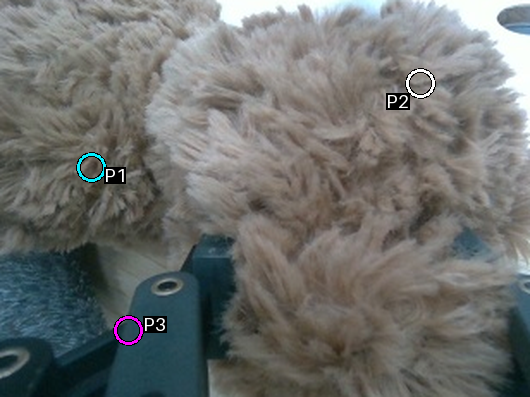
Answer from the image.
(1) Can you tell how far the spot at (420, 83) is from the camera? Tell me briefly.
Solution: The depth is 8.4 cm.
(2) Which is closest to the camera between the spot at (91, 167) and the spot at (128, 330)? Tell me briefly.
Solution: The spot at (128, 330) sits closer.
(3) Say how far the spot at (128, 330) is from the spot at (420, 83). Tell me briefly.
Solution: 7.9 cm
